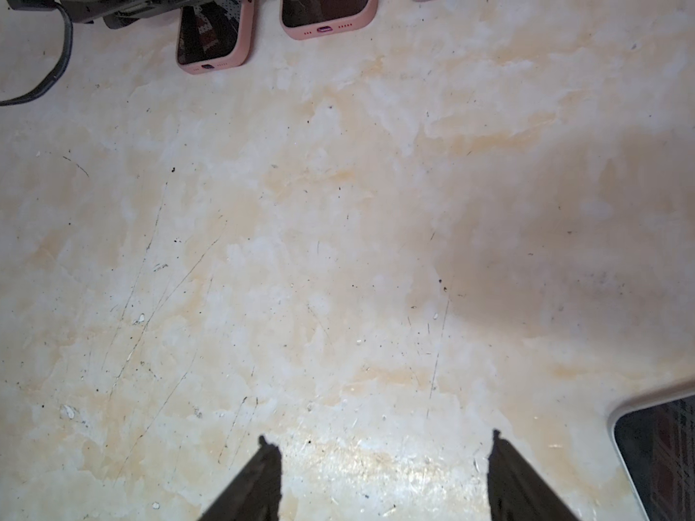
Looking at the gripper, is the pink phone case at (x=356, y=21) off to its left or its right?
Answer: left
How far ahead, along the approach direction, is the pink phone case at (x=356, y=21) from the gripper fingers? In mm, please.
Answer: 213
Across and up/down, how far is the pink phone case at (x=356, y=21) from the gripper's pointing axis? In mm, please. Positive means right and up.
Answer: (-16, 138)
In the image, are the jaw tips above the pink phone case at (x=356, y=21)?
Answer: no
